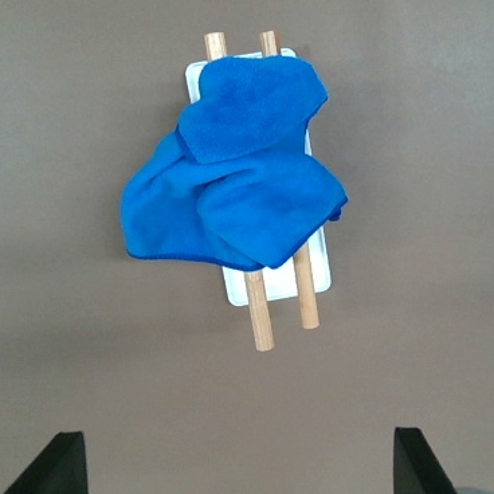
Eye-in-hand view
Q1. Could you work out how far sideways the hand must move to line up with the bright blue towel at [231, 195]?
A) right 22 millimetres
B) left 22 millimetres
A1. B

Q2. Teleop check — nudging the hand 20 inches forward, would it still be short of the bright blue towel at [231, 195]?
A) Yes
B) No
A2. B

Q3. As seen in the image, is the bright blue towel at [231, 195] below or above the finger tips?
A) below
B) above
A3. B

